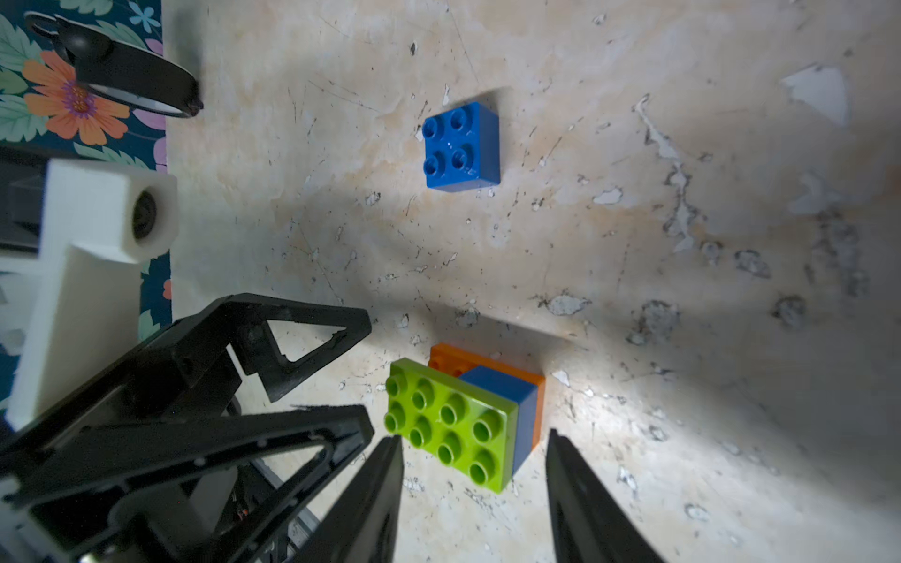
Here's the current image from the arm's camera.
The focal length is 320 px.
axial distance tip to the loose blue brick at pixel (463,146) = 9cm
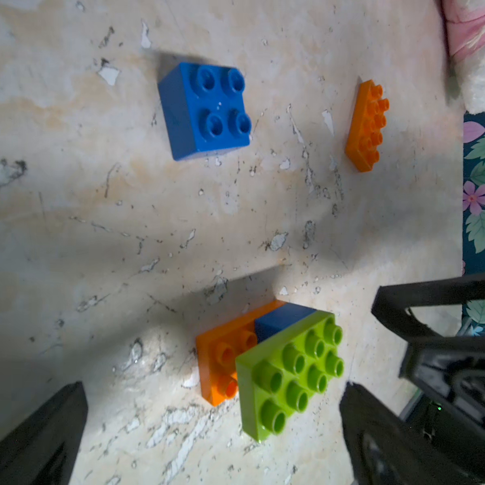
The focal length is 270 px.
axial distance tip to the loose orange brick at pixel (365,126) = 17cm
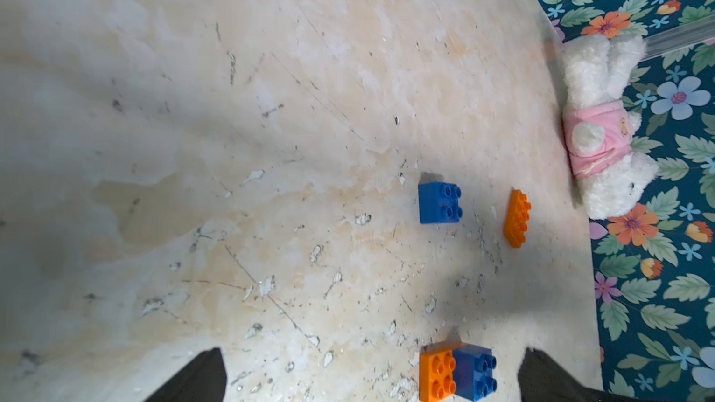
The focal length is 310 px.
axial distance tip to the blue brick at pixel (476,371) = 9cm
